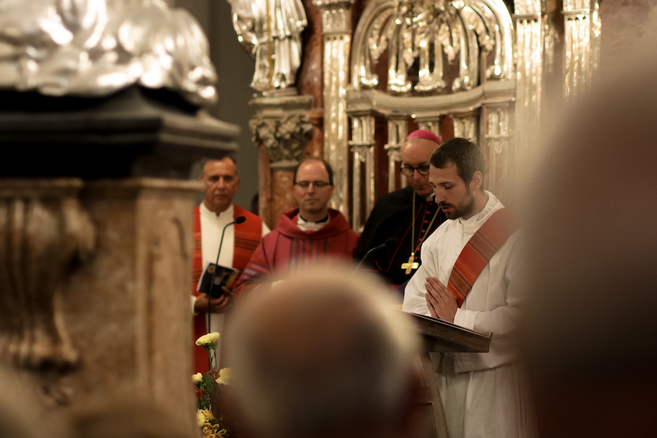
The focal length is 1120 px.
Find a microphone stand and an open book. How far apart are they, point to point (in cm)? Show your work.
Microphone stand: pixel (211, 283), depth ≈ 481.2 cm
Open book: pixel (219, 280), depth ≈ 488.3 cm
Difference in the image plane ≈ 2.6 cm
Depth difference = 488.3 - 481.2 = 7.1 cm
Total distance = √(difference in the image plane² + depth difference²) = √(2.6² + 7.1²) = 7.6 cm
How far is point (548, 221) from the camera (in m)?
2.260
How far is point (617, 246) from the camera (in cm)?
223.5
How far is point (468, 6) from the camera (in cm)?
586.6
